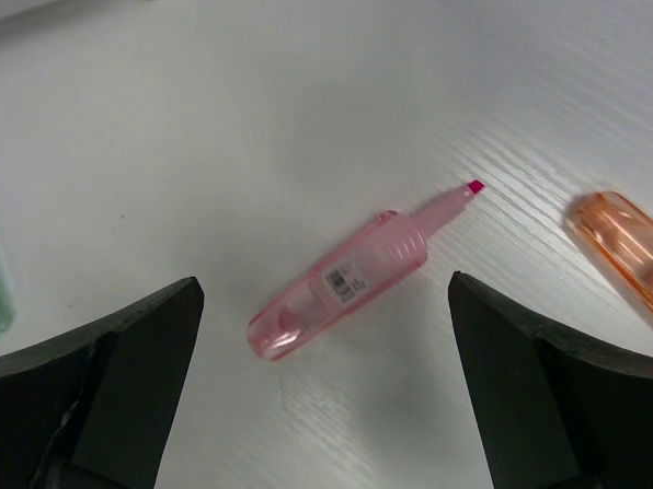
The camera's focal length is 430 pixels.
Is 8.6 cm more than the distance from the fingertips to the translucent pink marker at [389, 247]? Answer: yes
